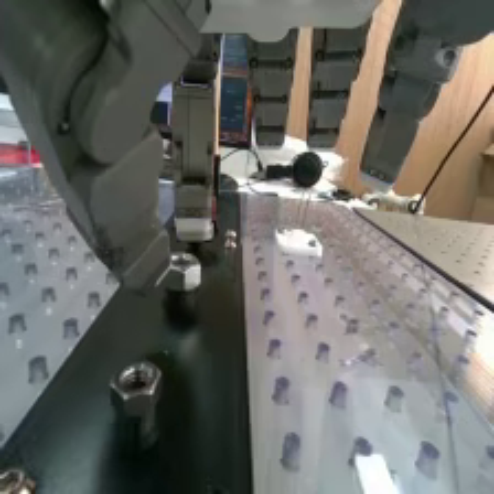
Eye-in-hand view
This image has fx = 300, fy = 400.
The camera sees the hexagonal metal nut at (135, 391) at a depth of 3.2in.
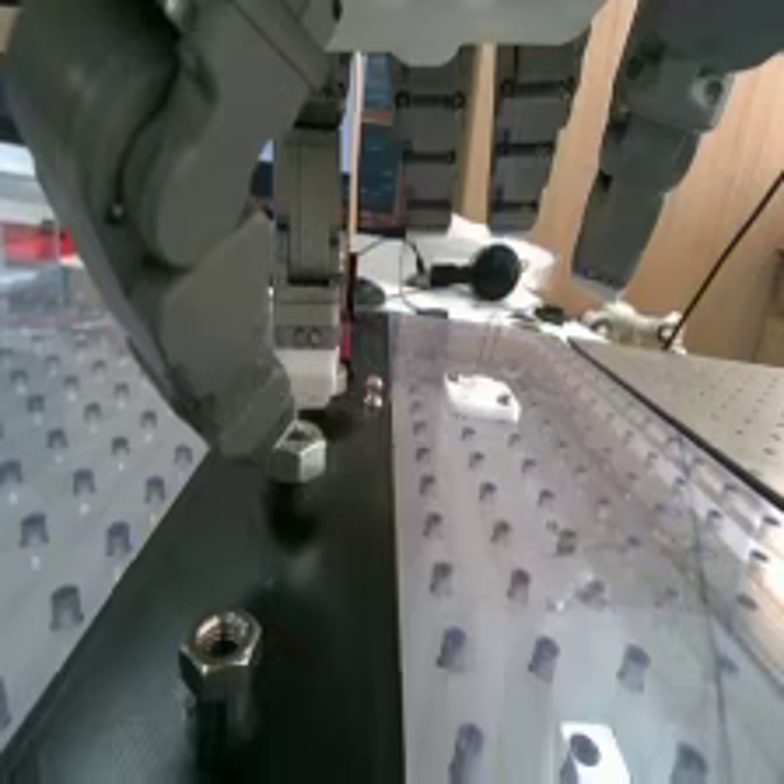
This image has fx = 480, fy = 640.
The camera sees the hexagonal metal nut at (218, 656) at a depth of 3.5in.
